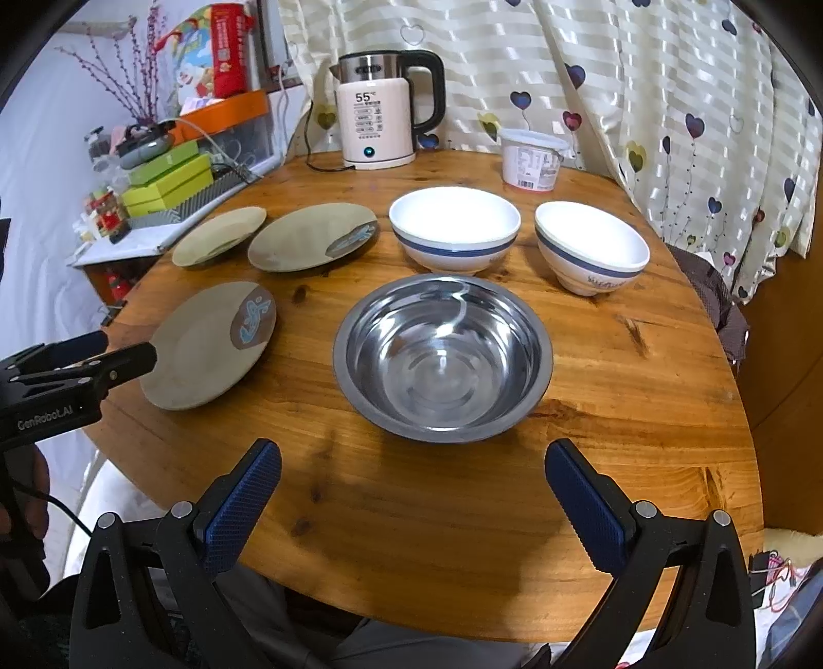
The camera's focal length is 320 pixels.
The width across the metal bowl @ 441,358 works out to 12.7 cm.
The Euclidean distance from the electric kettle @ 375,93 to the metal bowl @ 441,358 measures 48.9 cm.
